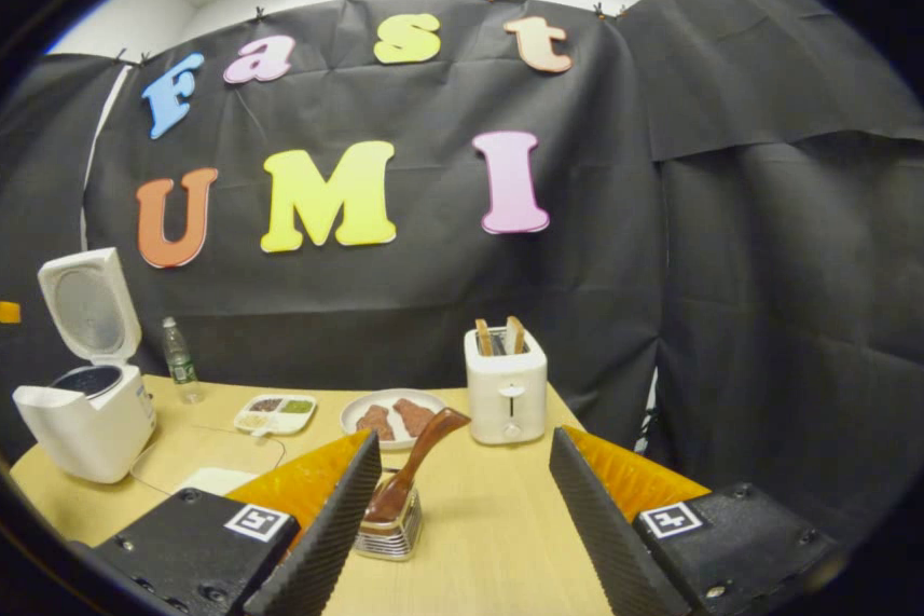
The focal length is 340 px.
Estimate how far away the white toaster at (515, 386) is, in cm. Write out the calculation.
Actual size ≈ 12.0 cm
Endpoints: (468, 386), (545, 386)
Apparent size = 545 − 468 = 77 px
Distance from the camera = focal length × actual size ÷ apparent size = 340 × 12.0 ÷ 77 = 53.0 cm
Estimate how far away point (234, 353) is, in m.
0.772
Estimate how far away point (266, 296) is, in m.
0.790
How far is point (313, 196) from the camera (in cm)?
79.7
